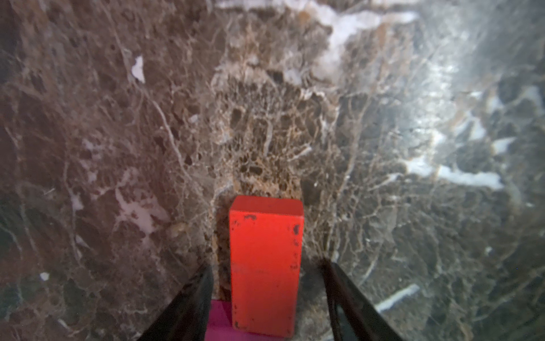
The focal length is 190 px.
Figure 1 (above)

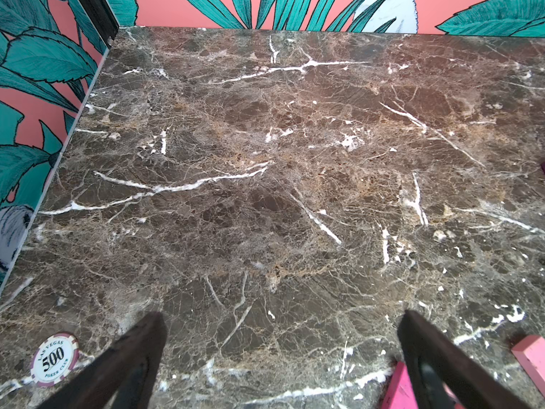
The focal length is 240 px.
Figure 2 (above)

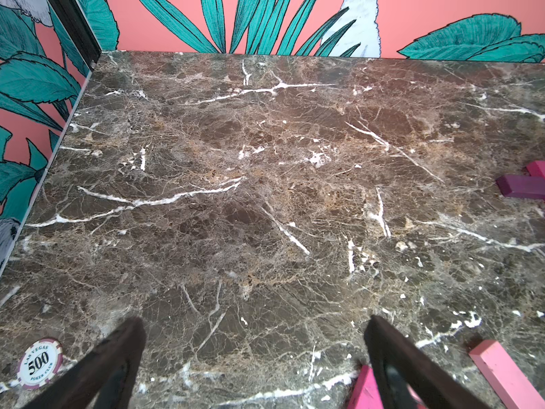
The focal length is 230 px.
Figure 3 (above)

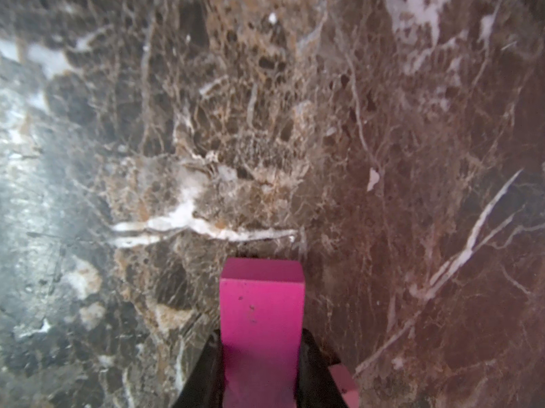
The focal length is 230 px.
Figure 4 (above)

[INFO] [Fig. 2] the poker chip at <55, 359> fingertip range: 273 mm
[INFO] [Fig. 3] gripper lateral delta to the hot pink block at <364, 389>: right: 106 mm
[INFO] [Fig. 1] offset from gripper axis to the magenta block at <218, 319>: left: 26 mm / down: 22 mm
